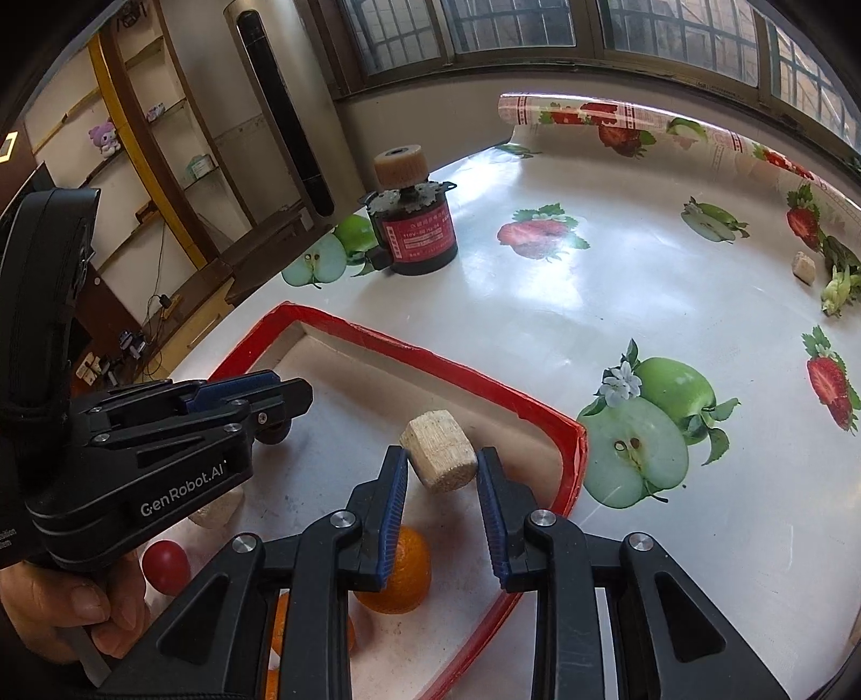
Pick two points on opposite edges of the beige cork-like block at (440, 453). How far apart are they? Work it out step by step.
True size ≈ 3.2 cm
Edge pixels: (421, 414), (458, 488)
Apparent size = sqrt((458 - 421)^2 + (488 - 414)^2) = 83 px
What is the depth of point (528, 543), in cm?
7.1
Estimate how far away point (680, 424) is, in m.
0.130
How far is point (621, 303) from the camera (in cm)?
18.2
